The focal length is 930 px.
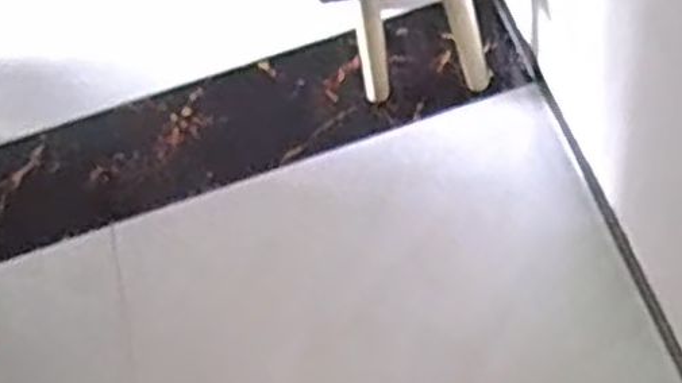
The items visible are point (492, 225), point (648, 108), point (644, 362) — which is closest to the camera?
point (648, 108)

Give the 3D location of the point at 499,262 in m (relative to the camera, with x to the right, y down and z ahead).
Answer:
(0.256, 0.115, 1.499)

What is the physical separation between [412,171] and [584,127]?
1.012ft

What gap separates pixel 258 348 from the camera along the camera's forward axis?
1.612 meters

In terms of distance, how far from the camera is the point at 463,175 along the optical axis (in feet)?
5.184

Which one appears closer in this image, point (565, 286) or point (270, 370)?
point (565, 286)

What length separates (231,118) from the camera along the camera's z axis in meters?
1.705

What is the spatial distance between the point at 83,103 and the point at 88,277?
396 millimetres

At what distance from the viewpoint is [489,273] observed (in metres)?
1.501

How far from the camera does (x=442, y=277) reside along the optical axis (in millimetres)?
1541

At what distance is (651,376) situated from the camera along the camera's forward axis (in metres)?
1.340

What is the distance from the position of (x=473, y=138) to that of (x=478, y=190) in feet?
0.327

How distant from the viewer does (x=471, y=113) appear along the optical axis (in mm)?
1621

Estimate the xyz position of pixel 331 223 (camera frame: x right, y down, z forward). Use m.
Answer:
(-0.013, 0.054, 1.638)

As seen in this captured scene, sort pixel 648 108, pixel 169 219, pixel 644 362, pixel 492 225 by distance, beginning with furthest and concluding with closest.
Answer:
pixel 169 219 > pixel 492 225 > pixel 644 362 > pixel 648 108

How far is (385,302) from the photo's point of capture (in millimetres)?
1567

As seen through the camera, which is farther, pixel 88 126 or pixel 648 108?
pixel 88 126

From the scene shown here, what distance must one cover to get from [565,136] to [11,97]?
1064mm

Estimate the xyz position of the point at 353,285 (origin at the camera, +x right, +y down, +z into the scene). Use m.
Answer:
(0.023, 0.158, 1.599)

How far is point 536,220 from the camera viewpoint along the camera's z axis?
1492 millimetres

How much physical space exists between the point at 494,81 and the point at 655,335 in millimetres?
560

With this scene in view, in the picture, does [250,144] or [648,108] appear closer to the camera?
[648,108]

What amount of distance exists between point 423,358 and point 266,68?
60.7 cm
